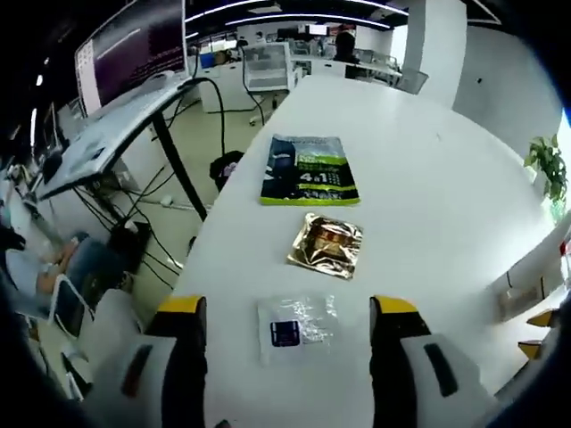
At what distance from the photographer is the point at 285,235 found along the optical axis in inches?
7.52

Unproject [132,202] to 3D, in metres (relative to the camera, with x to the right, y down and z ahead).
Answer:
(-1.352, -0.099, 1.212)

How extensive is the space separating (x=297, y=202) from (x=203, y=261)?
0.122 m

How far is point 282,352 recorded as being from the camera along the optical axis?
0.399 ft

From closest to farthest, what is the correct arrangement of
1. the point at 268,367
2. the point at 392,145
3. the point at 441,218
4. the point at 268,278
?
1. the point at 268,367
2. the point at 268,278
3. the point at 441,218
4. the point at 392,145

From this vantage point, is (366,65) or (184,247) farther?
(366,65)

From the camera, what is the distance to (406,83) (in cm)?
135.9

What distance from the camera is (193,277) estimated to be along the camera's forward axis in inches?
6.41

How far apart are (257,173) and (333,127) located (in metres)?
0.194

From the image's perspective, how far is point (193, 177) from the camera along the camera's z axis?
145.2cm

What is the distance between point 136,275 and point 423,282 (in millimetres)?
1383

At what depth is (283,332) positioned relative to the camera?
131mm

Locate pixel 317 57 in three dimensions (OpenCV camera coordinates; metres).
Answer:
(0.385, -2.125, 1.873)

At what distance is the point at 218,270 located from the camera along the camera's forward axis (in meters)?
0.168

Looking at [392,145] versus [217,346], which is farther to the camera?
[392,145]

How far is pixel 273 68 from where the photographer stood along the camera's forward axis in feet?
4.494

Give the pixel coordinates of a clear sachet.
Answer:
(297, 326)

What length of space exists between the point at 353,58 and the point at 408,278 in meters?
2.548
